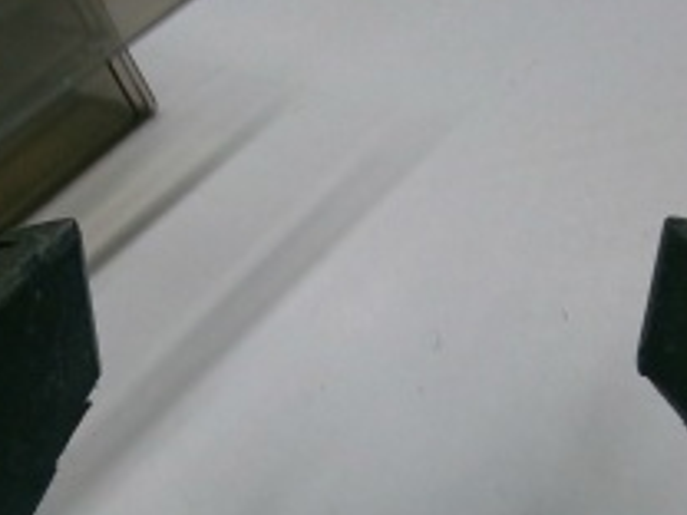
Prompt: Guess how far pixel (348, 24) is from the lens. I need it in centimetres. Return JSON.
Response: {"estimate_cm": 30.0}

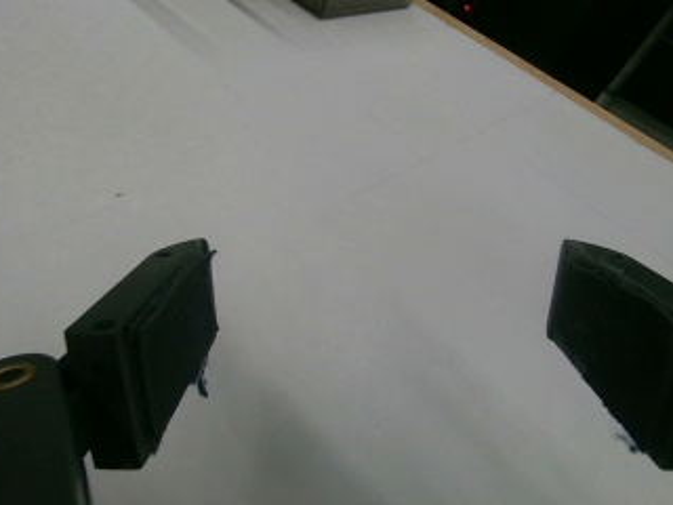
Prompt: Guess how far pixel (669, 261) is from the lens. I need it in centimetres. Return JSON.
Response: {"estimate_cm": 25.4}

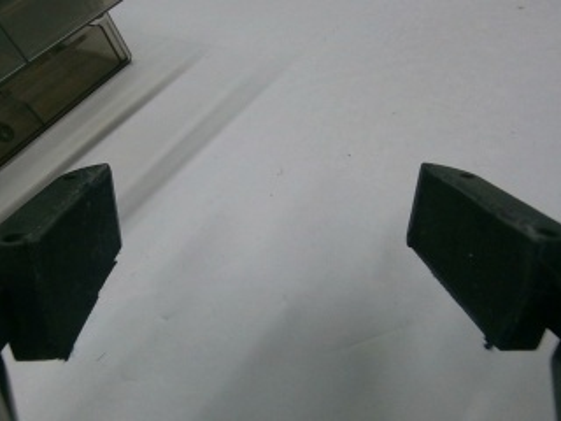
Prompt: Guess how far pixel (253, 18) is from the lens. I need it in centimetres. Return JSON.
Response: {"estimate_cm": 26.8}

